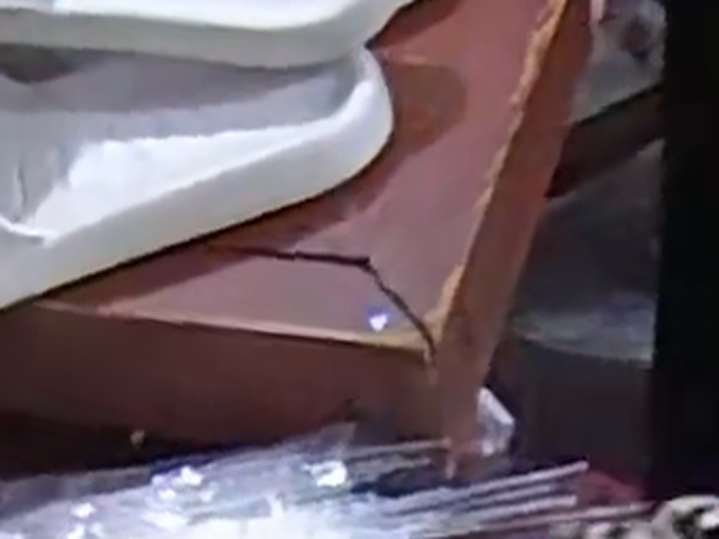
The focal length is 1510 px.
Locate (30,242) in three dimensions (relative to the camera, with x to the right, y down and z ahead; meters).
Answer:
(-0.107, -0.009, 0.488)

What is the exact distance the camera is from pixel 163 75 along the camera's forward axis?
1.746ft

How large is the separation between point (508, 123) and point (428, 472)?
0.426 feet

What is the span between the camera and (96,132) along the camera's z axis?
54.5cm

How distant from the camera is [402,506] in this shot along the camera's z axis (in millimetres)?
483

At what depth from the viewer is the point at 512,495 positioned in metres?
0.487

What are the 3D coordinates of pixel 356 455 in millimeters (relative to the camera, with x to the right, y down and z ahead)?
(-2, 59, 489)

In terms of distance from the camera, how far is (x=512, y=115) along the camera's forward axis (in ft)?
1.772

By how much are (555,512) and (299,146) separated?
14.2 cm

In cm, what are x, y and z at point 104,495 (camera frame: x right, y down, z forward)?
(-8.5, 7.6, 50.4)

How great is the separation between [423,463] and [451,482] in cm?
1.0

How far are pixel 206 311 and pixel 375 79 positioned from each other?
10.6 cm

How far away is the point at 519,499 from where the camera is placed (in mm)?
486

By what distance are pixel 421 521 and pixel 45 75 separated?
0.209 metres

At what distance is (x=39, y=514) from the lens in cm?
50.2

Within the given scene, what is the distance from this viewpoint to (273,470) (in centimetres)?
49.1

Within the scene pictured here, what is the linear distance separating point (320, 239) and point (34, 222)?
0.311 ft

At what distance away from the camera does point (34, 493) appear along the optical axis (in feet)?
1.697
